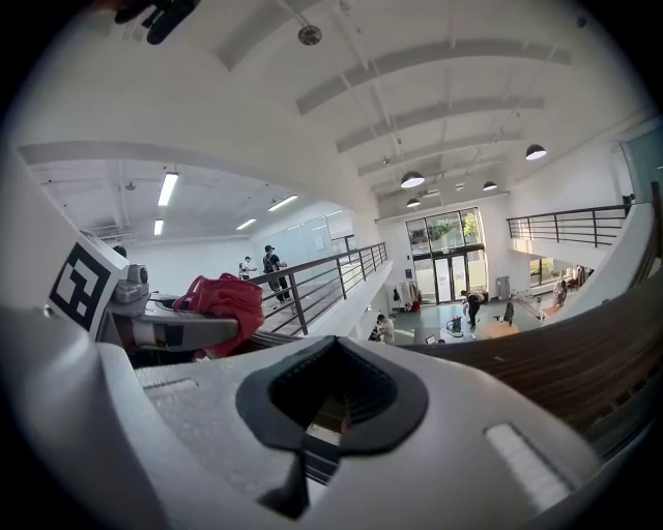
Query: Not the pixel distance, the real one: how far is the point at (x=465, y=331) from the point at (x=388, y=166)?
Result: Approximately 19.8 ft
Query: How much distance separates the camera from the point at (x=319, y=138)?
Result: Approximately 8.9 ft
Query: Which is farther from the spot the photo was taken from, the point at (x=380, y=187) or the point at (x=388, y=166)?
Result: The point at (x=380, y=187)
